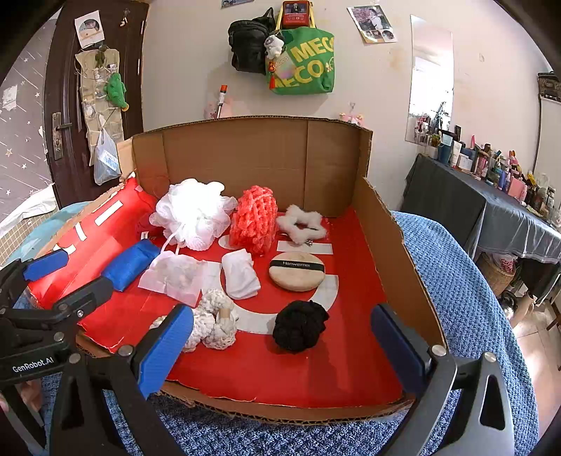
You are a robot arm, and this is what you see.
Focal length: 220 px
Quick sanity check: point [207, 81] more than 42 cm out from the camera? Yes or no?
Yes.
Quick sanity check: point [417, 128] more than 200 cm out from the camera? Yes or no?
No.
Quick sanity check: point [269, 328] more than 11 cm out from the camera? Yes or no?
Yes.
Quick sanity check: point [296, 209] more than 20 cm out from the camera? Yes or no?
Yes.
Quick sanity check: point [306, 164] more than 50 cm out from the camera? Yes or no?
No.
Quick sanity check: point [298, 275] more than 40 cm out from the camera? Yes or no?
No.
